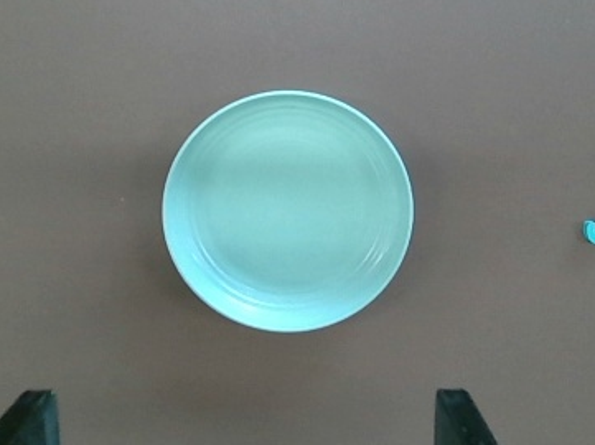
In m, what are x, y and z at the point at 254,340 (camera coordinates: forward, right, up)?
(0.562, -0.037, -0.100)

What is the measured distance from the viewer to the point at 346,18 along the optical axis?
48.5 centimetres

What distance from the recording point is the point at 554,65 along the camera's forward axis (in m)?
0.50

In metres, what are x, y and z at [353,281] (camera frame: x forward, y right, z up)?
(0.539, 0.046, -0.048)

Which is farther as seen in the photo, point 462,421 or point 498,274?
point 498,274

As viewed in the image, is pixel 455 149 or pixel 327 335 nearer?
pixel 455 149

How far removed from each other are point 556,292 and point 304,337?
0.22 m

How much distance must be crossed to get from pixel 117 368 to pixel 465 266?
0.31m

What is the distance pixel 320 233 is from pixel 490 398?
0.711 feet

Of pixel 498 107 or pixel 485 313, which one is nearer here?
pixel 498 107

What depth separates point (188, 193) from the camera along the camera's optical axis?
512mm

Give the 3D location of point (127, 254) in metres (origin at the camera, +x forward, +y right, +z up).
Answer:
(0.536, -0.142, -0.026)

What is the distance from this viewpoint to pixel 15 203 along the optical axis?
519 mm

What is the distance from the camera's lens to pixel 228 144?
1.661 feet

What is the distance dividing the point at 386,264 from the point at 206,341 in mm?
169

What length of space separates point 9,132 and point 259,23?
0.22 m

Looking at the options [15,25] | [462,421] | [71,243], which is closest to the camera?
[462,421]

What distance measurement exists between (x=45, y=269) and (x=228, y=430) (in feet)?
0.70

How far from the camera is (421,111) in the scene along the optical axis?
50.9 centimetres

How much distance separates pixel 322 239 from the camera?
0.54 meters

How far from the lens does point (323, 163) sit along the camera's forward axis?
516 millimetres

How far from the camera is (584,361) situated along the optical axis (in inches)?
22.66

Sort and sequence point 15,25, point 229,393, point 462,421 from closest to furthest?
point 462,421
point 15,25
point 229,393
